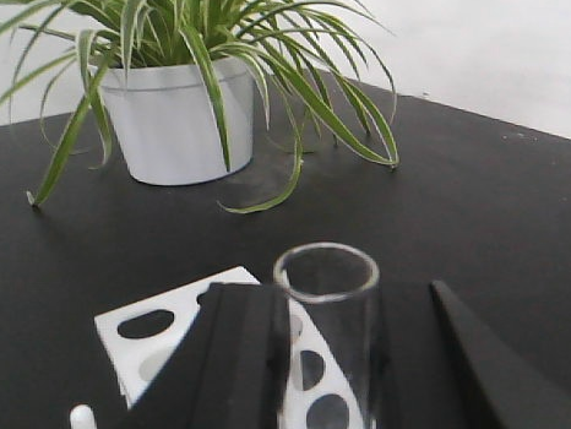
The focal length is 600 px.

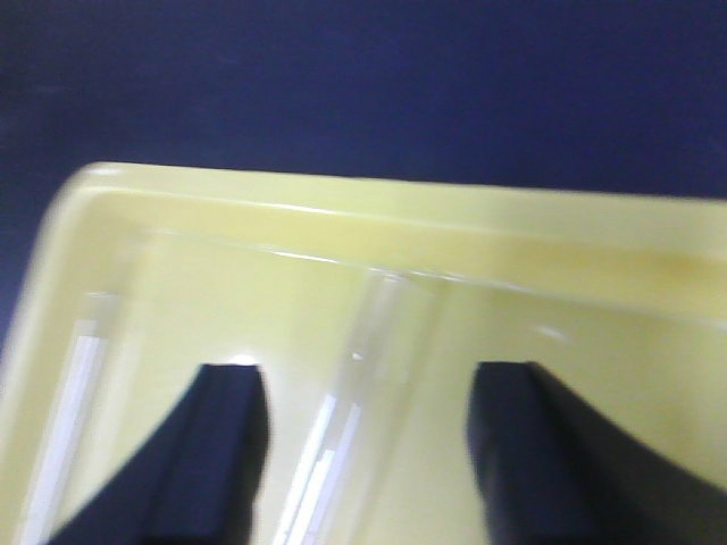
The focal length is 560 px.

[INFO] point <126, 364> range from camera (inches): 11.0
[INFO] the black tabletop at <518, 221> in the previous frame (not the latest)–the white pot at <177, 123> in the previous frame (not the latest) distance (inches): 13.4
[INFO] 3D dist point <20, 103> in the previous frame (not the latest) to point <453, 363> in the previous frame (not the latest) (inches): 38.2
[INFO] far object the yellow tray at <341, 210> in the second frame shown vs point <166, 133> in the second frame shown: point <166, 133> in the second frame shown
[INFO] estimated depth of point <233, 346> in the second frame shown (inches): 9.9
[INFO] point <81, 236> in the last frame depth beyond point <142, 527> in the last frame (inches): 8.1
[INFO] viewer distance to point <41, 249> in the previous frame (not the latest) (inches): 21.3
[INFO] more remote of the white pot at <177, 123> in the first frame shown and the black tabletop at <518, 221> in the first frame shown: white pot
